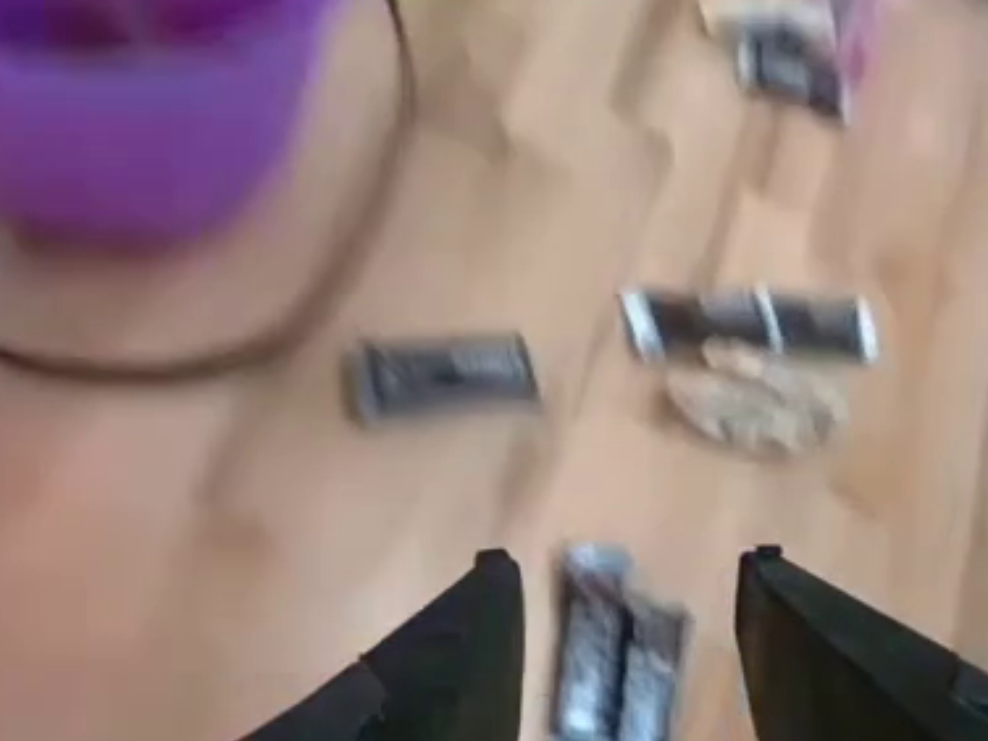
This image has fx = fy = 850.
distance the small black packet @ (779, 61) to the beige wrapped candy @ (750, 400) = 22.0cm
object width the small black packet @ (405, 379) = 3.0cm
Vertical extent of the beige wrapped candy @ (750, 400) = 1.6cm
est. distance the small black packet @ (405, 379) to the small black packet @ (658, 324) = 12.7cm
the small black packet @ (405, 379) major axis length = 7.8cm
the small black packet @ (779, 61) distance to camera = 48.8cm
